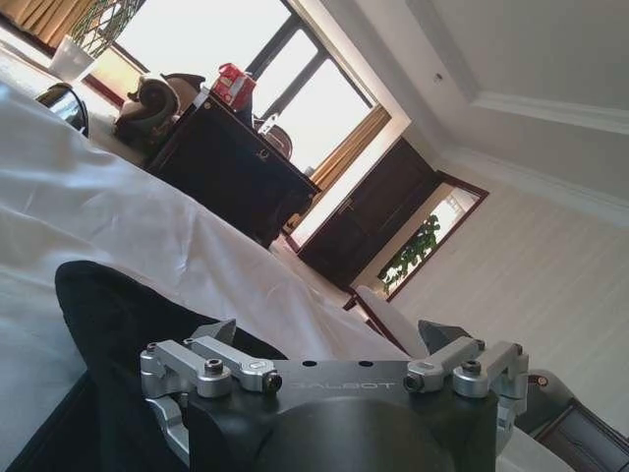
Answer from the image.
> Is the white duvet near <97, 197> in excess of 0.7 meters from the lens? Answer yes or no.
no
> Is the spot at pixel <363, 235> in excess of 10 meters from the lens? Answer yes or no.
no
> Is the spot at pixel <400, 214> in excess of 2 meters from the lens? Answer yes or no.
yes
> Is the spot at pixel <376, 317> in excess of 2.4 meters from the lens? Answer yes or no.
yes
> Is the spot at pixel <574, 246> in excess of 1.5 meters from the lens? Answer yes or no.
yes
